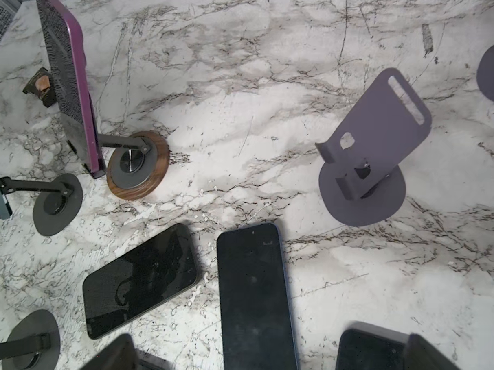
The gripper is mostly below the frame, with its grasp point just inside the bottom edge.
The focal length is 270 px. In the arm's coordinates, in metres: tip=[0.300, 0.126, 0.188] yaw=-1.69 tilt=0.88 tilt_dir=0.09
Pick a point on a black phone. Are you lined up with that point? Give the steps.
Black phone: at (259, 348)
Where the gripper would land if it went straight down: (321, 332)
Offset right in the image ≈ -0.057 m
Offset up in the image ≈ -0.013 m
Image right, in the arm's axes = (cos(yaw), sin(yaw)) = (cos(-1.69), sin(-1.69)) = (-0.119, -0.993)
Image up, in the arm's axes = (-sin(yaw), cos(yaw)) = (0.993, -0.119)
Move = offset right × image right + offset up × image up = -0.057 × (-0.119, -0.993) + (-0.013) × (0.993, -0.119) = (-0.006, 0.058) m
New position = tip + move = (0.300, 0.126) + (-0.006, 0.058) = (0.294, 0.184) m
Length of the move = √((-0.006)² + 0.058²) = 0.058 m
Lined up (within 0.02 m)? 0.058 ≥ 0.02, so no
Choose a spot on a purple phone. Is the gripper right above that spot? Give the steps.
Purple phone: at (64, 39)
Where the gripper would land if it went straight down: (321, 332)
Offset right in the image ≈ -0.183 m
Offset up in the image ≈ 0.211 m
Image right, in the arm's axes = (cos(yaw), sin(yaw)) = (cos(-1.69), sin(-1.69)) = (-0.119, -0.993)
Image up, in the arm's axes = (-sin(yaw), cos(yaw)) = (0.993, -0.119)
Move = offset right × image right + offset up × image up = -0.183 × (-0.119, -0.993) + 0.211 × (0.993, -0.119) = (0.231, 0.157) m
New position = tip + move = (0.300, 0.126) + (0.231, 0.157) = (0.531, 0.283) m
Length of the move = √(0.231² + 0.157²) = 0.279 m
Lined up (within 0.02 m)? 0.279 ≥ 0.02, so no
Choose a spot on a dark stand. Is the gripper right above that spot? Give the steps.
Dark stand: at (23, 351)
Where the gripper would land if it went straight down: (321, 332)
Offset right in the image ≈ -0.326 m
Offset up in the image ≈ -0.023 m
Image right, in the arm's axes = (cos(yaw), sin(yaw)) = (cos(-1.69), sin(-1.69)) = (-0.119, -0.993)
Image up, in the arm's axes = (-sin(yaw), cos(yaw)) = (0.993, -0.119)
Move = offset right × image right + offset up × image up = -0.326 × (-0.119, -0.993) + (-0.023) × (0.993, -0.119) = (0.016, 0.326) m
New position = tip + move = (0.300, 0.126) + (0.016, 0.326) = (0.316, 0.452) m
Length of the move = √(0.016² + 0.326²) = 0.326 m
Lined up (within 0.02 m)? 0.326 ≥ 0.02, so no
